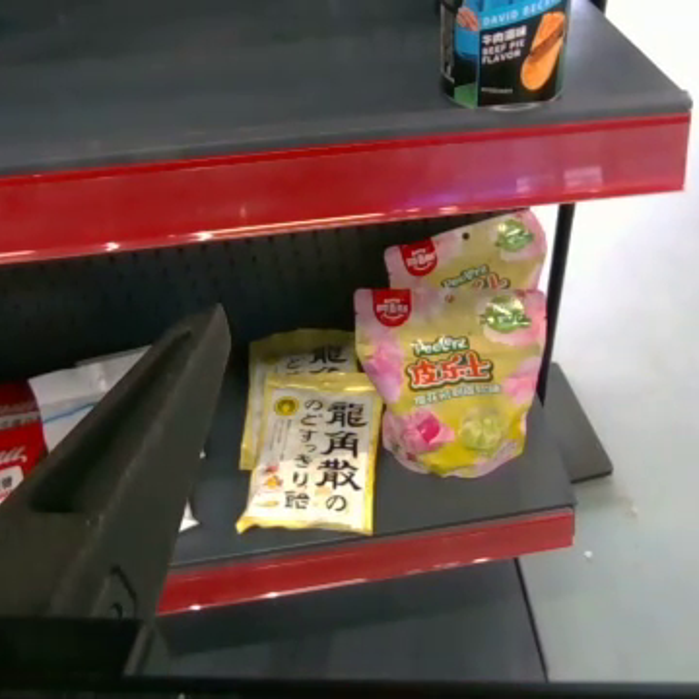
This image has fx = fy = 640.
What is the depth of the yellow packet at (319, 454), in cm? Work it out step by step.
Real size: about 12.2 cm
Opposite edges: (259, 450), (375, 459)
Size in pixels = sqrt((375 - 259)^2 + (459 - 450)^2) = 116 px
Distance = focal length * real size / size in pixels = 640 * 12.2 / 116 = 67.3 cm
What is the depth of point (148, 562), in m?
0.090
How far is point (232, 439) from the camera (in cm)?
71.6
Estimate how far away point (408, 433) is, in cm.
64.5
